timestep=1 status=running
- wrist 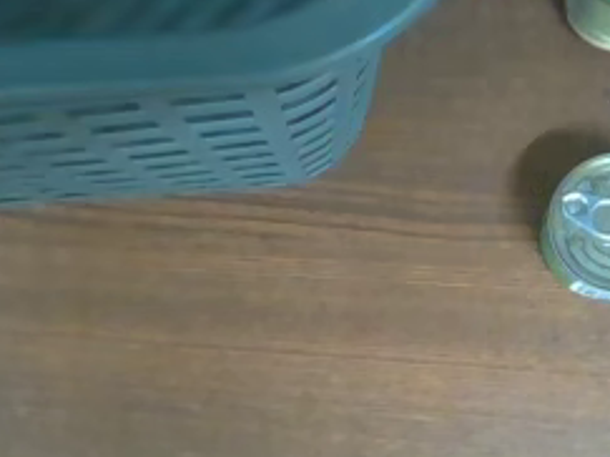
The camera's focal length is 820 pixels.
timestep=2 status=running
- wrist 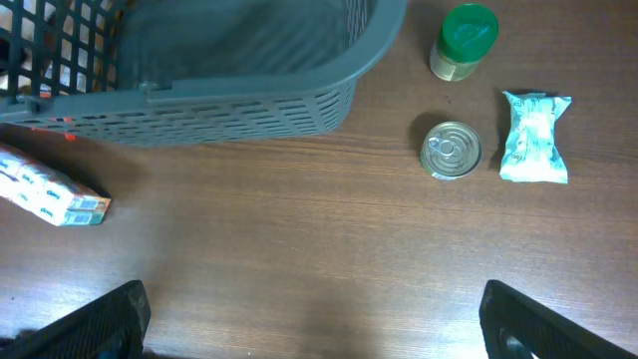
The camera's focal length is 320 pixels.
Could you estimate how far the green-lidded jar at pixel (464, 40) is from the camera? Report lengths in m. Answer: 0.391 m.
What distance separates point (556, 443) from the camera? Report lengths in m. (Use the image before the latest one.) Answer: 0.446 m.
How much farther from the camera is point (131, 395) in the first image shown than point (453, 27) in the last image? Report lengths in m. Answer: 0.079 m.
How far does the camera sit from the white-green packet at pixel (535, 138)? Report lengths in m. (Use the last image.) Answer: 0.418 m.
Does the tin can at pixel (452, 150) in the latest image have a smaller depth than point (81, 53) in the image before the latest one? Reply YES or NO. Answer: NO.
